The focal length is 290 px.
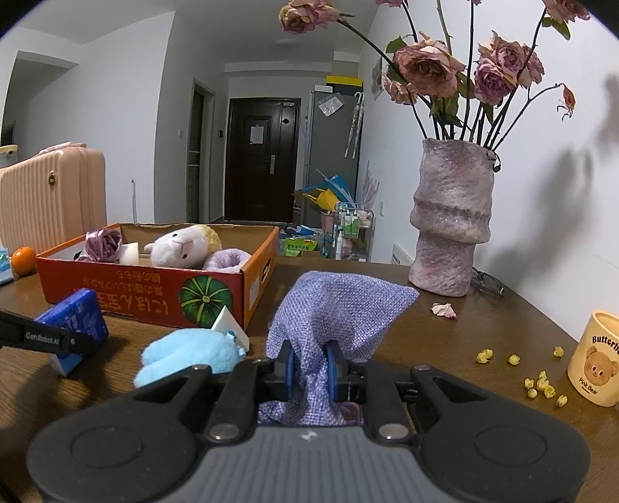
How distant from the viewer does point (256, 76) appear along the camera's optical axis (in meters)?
3.775

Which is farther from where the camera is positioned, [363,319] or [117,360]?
[117,360]

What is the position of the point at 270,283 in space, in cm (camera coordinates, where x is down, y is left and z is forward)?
(0.6, 5.9, 42.4)

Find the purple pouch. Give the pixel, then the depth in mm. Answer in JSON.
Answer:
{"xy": [332, 309], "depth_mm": 147}

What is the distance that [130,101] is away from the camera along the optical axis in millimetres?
2041

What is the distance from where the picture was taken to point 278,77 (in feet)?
12.451

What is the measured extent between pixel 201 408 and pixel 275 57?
186.94 inches

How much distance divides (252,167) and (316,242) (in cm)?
250.7

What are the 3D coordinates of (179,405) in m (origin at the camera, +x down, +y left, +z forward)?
(0.032, 0.033, 0.063)

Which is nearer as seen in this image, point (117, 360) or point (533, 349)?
point (117, 360)

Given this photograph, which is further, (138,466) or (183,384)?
(183,384)

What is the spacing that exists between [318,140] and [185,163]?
5.405 feet

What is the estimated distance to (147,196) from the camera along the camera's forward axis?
2429 millimetres

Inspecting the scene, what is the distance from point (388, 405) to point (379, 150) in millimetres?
2066

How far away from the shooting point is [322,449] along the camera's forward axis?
5.1cm

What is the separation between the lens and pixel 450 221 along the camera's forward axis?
1.229 ft

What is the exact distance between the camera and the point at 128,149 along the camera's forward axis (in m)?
2.234

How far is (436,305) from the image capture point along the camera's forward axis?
1.210ft
